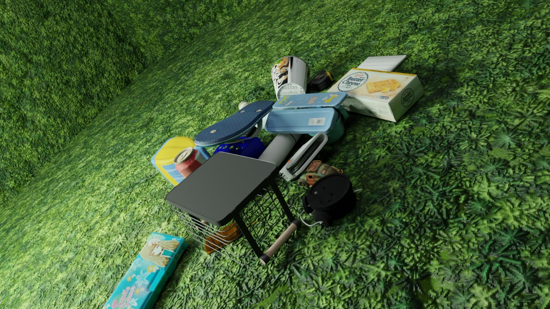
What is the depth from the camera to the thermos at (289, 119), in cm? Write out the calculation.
Edge pixels: (264, 122), (322, 120)
Real span across the view ≈ 16.2 cm
Span in the image = √((322 − 264)² + (122 − 120)²) = 58 px
Focal length ≈ 390 px
Distance = focal length × real span / span in the image = 390 × 16.2 / 58 = 108.9 cm
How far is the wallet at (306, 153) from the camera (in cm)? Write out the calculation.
Edge pixels: (325, 133), (284, 178)
Real span across the view ≈ 13.8 cm
Span in the image = √((325 − 284)² + (178 − 133)²) = 61 px
Distance = focal length × real span / span in the image = 390 × 13.8 / 61 = 88.2 cm
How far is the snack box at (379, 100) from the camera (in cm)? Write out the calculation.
Edge pixels: (328, 90), (418, 99)
Real span across the view ≈ 21.5 cm
Span in the image = √((418 − 328)² + (99 − 90)²) = 90 px
Distance = focal length × real span / span in the image = 390 × 21.5 / 90 = 93.2 cm
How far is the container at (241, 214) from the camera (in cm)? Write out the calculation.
Edge pixels: (197, 168), (272, 257)
Real span across the view ≈ 23.6 cm
Span in the image = √((272 − 197)² + (257 − 168)²) = 116 px
Distance = focal length × real span / span in the image = 390 × 23.6 / 116 = 79.3 cm
